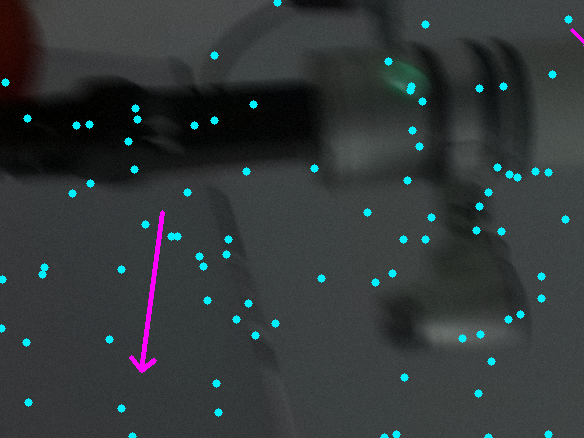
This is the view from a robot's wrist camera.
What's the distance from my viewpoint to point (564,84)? 51.8cm.
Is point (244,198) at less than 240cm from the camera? Yes.
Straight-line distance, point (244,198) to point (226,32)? 13.2cm.
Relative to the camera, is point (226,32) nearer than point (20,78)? No.
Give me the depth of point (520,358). 89.4cm.
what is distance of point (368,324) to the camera 94.3cm.
